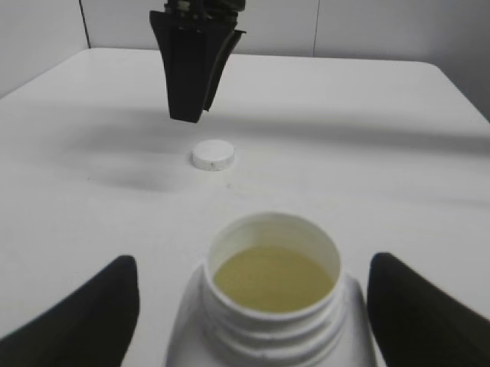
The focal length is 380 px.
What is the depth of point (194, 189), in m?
0.338
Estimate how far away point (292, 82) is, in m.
0.562
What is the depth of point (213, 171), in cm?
36.3
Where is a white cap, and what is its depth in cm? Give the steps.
Pixel: (211, 154)
Opposite edges: (192, 155), (234, 155)
Apparent size = 234 - 192 = 42 px
Real size ≈ 4.2 cm
Distance from the camera = focal length · real size / apparent size = 380 · 4.2 / 42 = 38.0 cm
